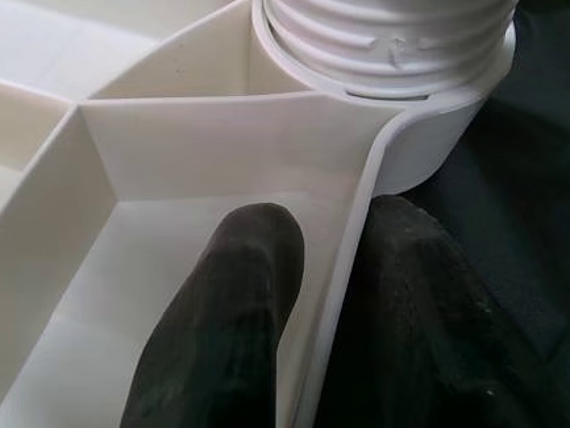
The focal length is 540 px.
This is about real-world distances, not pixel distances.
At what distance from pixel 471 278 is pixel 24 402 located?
0.10 meters

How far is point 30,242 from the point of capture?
0.11 m

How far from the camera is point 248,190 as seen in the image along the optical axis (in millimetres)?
132

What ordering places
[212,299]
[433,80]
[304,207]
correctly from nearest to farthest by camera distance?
1. [212,299]
2. [433,80]
3. [304,207]

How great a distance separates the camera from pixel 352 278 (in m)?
0.09

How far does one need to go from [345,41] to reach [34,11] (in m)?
0.14

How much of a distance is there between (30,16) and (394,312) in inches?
6.76

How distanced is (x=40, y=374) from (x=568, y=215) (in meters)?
0.13

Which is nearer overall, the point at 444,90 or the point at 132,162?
the point at 444,90

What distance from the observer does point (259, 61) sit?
0.12 metres

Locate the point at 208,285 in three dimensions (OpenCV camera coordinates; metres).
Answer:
(-0.010, 0.009, 0.068)

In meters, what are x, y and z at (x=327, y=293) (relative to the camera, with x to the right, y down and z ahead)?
(0.007, 0.013, 0.089)

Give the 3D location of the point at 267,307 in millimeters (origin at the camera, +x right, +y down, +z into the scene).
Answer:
(-2, 11, 66)

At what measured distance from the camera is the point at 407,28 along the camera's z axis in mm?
92

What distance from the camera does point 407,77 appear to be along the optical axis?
9.9cm

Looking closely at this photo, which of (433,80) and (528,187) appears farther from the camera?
(528,187)

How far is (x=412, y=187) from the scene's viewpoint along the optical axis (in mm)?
136

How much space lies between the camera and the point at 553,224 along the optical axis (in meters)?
0.13

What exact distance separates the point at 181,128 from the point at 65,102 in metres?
0.03

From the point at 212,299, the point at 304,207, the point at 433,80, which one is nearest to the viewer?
the point at 212,299

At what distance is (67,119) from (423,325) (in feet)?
0.29

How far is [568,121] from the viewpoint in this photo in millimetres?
153

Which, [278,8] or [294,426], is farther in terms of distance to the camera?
[278,8]
